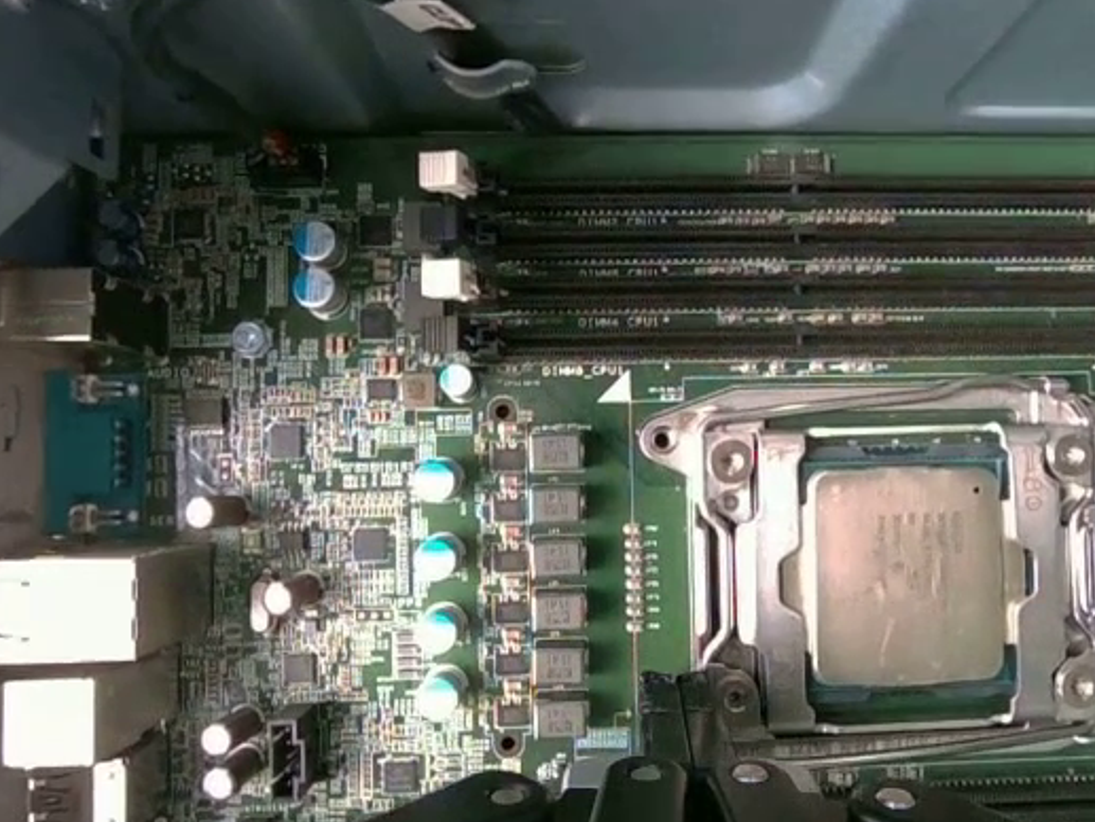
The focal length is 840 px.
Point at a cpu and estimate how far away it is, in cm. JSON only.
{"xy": [907, 579], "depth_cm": 16.6}
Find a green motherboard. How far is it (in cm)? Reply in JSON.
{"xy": [344, 543], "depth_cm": 17.0}
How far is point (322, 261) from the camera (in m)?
0.165
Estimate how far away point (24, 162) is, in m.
0.115
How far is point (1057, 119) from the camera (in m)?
0.173
